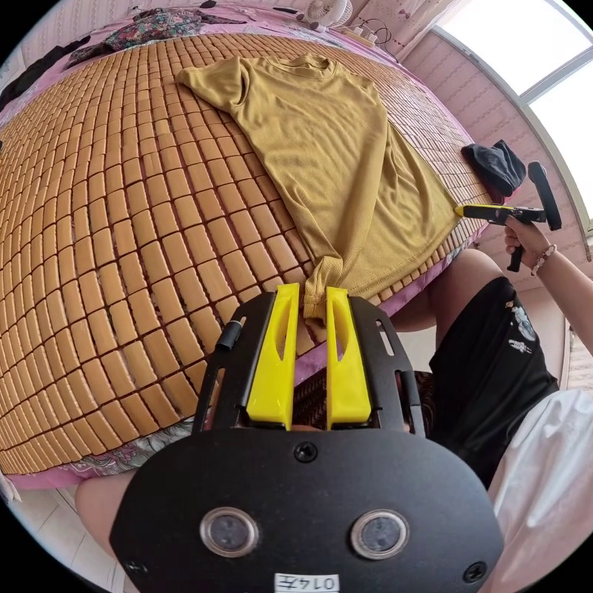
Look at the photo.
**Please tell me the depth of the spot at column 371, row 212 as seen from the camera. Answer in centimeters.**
24.6 centimeters

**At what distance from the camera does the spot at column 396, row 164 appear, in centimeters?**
31.1 centimeters

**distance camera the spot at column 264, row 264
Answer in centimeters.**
20.4 centimeters

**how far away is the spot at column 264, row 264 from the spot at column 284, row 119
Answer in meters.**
0.248 meters

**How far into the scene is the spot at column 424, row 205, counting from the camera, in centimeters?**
30.9 centimeters

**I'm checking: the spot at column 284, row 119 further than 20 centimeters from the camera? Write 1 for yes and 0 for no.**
1

